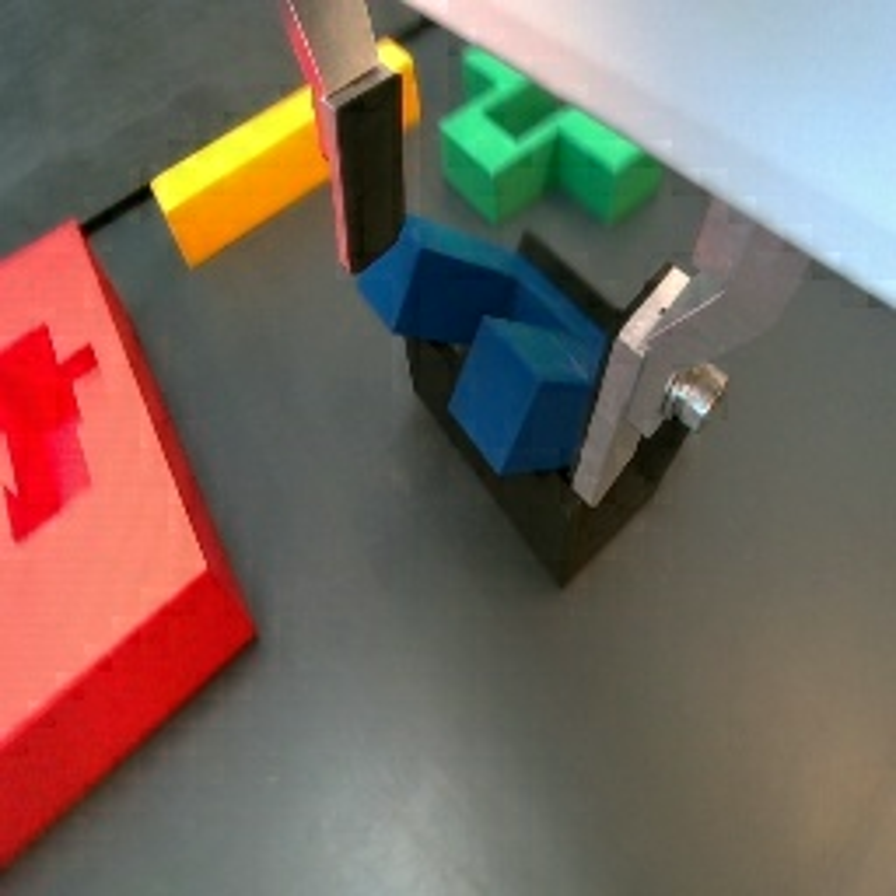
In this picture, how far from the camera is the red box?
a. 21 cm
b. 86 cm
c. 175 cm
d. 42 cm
a
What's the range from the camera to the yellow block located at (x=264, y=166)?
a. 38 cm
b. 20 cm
a
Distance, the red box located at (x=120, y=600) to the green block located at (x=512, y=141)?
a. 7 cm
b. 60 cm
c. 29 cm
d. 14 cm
c
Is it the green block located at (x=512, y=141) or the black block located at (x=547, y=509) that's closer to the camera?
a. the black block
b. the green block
a
